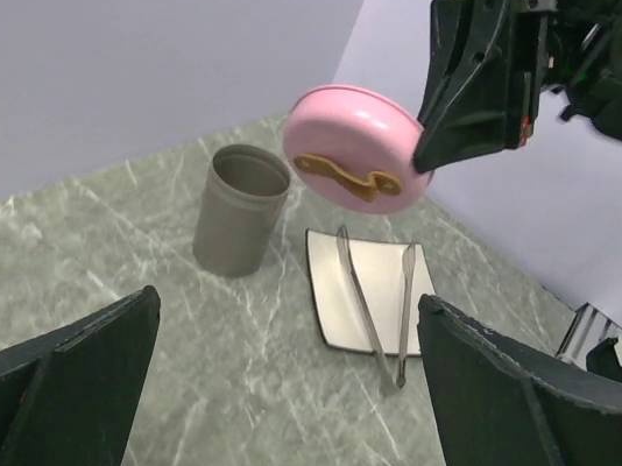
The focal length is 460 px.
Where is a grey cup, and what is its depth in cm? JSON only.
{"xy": [248, 182], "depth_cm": 63.5}
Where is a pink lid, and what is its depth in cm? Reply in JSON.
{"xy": [346, 129], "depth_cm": 27.9}
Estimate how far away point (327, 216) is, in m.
0.810
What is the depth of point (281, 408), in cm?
54.3
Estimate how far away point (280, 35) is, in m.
0.824
